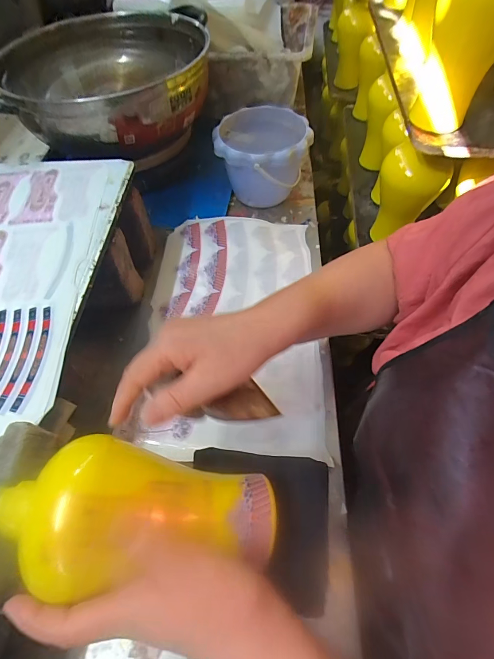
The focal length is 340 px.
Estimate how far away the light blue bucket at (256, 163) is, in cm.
60.4
